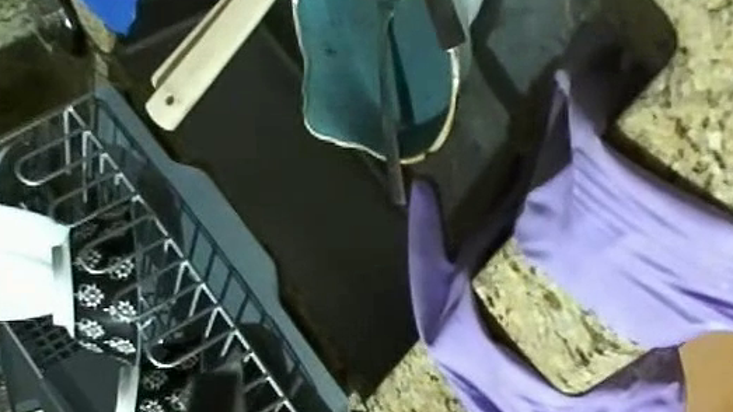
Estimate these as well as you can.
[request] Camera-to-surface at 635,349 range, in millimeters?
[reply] 531
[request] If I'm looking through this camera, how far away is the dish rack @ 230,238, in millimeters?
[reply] 848
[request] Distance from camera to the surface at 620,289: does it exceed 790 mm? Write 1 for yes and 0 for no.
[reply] 0
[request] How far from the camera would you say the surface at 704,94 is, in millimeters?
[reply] 416
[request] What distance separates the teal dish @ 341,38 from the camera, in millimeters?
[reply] 791
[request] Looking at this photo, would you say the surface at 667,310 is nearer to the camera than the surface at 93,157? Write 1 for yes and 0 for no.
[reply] 1
